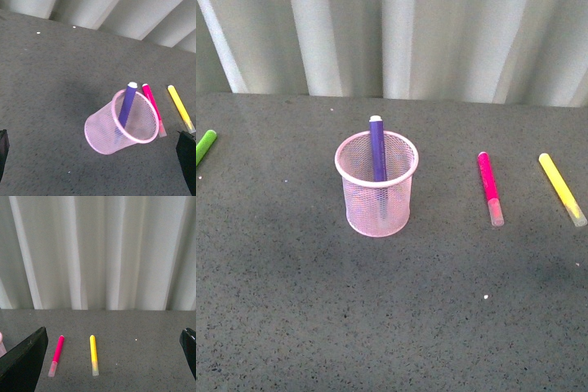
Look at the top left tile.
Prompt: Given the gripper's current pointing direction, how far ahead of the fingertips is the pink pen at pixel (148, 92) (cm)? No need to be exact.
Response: 36 centimetres.

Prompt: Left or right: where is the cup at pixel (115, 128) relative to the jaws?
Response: Right.

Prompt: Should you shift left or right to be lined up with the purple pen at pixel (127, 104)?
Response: Right.

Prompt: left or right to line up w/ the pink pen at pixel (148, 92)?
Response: Right.

